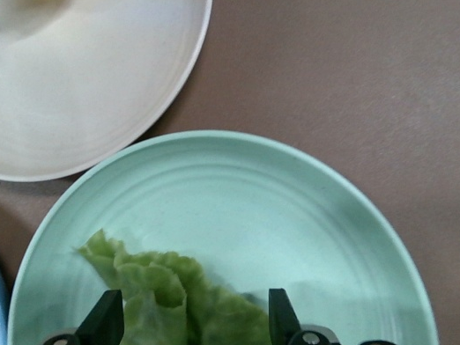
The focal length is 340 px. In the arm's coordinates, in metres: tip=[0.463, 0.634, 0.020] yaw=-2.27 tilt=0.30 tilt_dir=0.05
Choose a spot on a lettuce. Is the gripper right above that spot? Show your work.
Lettuce: pixel (171, 316)
Going straight down, the gripper lands at: (195, 300)
Offset right in the picture: about -0.008 m
Offset up in the picture: about -0.004 m
Picture right, in the arm's axes = (cos(yaw), sin(yaw)) = (cos(-2.27), sin(-2.27)) = (-0.644, -0.765)
Picture up, in the arm's axes = (-sin(yaw), cos(yaw)) = (0.765, -0.644)
Move = offset right * picture right + offset up * picture up = -0.008 * (-0.644, -0.765) + (-0.004) * (0.765, -0.644) = (0.002, 0.009) m
Goal = tip + move = (0.463, 0.634) + (0.002, 0.009) = (0.465, 0.643) m
Length of the move = sqrt(0.002^2 + 0.009^2) = 0.009 m
Lined up (within 0.02 m)? 0.009 < 0.02, so yes
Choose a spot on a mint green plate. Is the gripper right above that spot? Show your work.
Mint green plate: pixel (286, 210)
Going straight down, the gripper lands at: (195, 300)
Offset right in the picture: about 0.044 m
Offset up in the picture: about 0.042 m
Picture right, in the arm's axes = (cos(yaw), sin(yaw)) = (cos(-2.27), sin(-2.27)) = (-0.644, -0.765)
Picture up, in the arm's axes = (-sin(yaw), cos(yaw)) = (0.765, -0.644)
Move = offset right * picture right + offset up * picture up = 0.044 * (-0.644, -0.765) + 0.042 * (0.765, -0.644) = (0.004, -0.061) m
Goal = tip + move = (0.463, 0.634) + (0.004, -0.061) = (0.467, 0.573) m
Length of the move = sqrt(0.004^2 + (-0.061)^2) = 0.061 m
Lined up (within 0.02 m)? 0.061 >= 0.02, so no
